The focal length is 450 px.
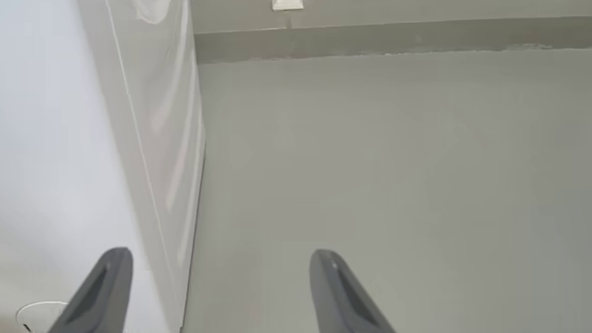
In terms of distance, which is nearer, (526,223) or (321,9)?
(526,223)

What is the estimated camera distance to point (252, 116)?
3.064 feet

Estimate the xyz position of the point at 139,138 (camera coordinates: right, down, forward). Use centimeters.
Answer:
(-12.6, -2.4, 35.4)

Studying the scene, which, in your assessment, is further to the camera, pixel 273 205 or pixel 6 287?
pixel 273 205

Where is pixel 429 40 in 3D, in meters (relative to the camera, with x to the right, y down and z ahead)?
(0.292, -0.282, 1.150)

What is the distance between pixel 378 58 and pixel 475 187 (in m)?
0.473

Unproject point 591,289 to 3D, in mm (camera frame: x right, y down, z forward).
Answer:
(366, 157, 621)

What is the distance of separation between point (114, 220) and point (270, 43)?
0.841m

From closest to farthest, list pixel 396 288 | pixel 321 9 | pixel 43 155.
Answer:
pixel 43 155 < pixel 396 288 < pixel 321 9

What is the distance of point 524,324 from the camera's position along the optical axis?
57.3 centimetres

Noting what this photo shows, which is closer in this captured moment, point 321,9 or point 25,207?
point 25,207

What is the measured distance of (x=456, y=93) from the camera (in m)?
1.015

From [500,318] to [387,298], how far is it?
0.427ft

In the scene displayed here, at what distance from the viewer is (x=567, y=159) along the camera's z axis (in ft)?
2.759

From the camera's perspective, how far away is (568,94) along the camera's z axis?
1.014m

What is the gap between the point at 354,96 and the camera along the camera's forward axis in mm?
998

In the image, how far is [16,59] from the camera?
0.836 feet

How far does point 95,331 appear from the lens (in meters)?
0.073

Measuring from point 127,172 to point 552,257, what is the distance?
1.931ft

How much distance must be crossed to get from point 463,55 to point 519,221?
54.7 cm

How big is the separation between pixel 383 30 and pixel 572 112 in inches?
16.34

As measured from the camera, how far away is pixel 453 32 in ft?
3.754

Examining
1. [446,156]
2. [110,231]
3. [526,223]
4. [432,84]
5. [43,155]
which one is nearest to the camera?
[43,155]
